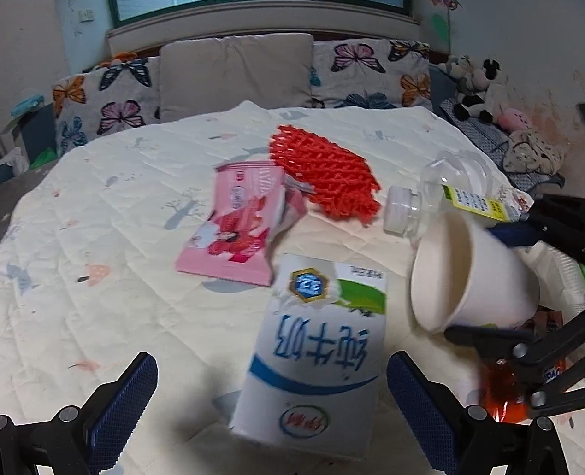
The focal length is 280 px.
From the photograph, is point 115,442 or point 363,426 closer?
point 115,442

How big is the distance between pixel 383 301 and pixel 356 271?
0.024m

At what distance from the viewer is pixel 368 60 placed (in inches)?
37.29

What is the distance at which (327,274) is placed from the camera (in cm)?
16.0

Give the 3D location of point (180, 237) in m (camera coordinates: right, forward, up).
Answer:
(-0.102, 0.245, 0.002)

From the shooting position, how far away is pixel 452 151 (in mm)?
401

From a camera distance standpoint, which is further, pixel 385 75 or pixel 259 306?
pixel 385 75

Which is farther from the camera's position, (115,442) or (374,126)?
(374,126)

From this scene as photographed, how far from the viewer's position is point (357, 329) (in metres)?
0.136

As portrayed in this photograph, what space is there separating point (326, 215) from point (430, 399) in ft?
0.677

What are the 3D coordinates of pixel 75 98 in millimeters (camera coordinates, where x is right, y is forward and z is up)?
(-838, 791, 605)

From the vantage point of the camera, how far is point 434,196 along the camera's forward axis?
21.5cm

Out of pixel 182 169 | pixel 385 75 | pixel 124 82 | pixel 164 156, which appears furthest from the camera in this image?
pixel 385 75

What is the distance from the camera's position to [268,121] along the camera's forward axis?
435 millimetres

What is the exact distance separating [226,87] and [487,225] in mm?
997

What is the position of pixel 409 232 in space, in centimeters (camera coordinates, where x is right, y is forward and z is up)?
(11.0, 25.3, 0.7)

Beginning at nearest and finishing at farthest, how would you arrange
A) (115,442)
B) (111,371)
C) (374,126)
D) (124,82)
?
1. (115,442)
2. (111,371)
3. (374,126)
4. (124,82)

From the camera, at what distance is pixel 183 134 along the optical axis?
1.343ft

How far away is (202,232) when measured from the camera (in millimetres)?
225

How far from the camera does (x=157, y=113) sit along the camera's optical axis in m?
0.959

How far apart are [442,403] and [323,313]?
3.25 inches

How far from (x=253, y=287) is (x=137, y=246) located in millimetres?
124

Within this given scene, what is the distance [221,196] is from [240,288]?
0.091 meters
